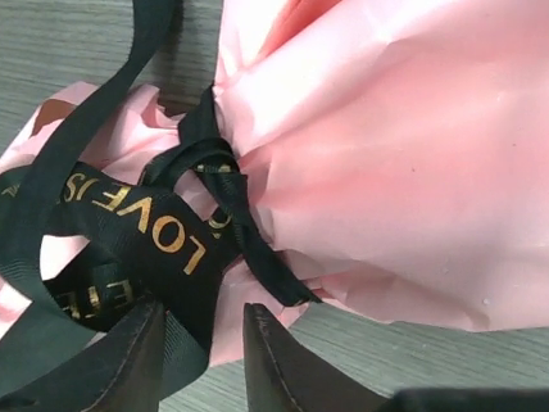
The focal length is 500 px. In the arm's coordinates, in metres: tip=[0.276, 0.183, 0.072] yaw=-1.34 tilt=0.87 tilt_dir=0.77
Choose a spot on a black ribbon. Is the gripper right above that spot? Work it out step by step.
Black ribbon: pixel (159, 235)
Where the gripper would land: (201, 314)
Offset right in the image: about -0.006 m
Offset up in the image: about 0.024 m
Image right, in the arm's axes = (cos(yaw), sin(yaw)) = (cos(-1.34), sin(-1.34)) = (0.229, -0.973)
Image up, in the arm's axes = (-sin(yaw), cos(yaw)) = (0.973, 0.229)
Move = offset right * image right + offset up * image up = -0.006 * (0.229, -0.973) + 0.024 * (0.973, 0.229) = (0.022, 0.011) m
Goal = tip + move = (0.276, 0.183) + (0.022, 0.011) = (0.298, 0.194) m
Distance to move = sqrt(0.022^2 + 0.011^2) = 0.025 m
Lined up (within 0.02 m)? 0.025 >= 0.02, so no
